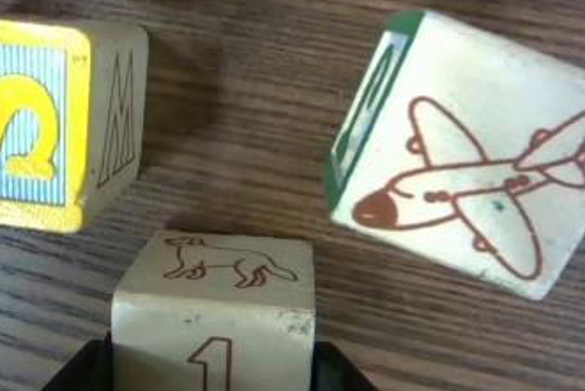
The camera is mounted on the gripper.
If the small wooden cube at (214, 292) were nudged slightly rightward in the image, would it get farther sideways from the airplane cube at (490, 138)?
No.
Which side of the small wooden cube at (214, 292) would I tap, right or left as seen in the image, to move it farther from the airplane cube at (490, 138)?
Right.
